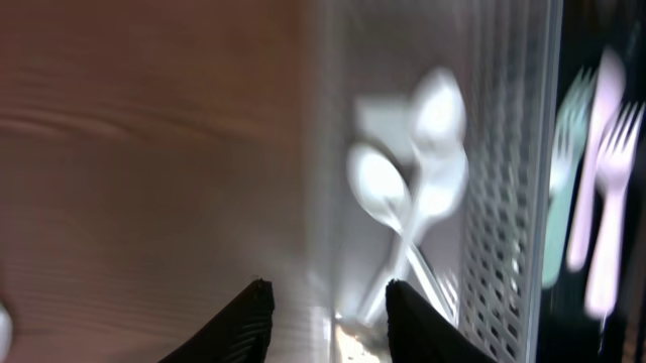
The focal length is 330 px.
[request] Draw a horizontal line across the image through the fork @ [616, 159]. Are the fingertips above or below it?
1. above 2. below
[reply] 2.
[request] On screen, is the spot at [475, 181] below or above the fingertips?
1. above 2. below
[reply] 1.
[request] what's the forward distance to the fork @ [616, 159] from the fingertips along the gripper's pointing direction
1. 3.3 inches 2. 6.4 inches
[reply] 2.
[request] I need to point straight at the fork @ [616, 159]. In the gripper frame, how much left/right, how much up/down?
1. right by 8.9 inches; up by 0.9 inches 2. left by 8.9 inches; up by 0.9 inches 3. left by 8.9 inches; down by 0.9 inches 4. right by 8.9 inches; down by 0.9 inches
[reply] 4.
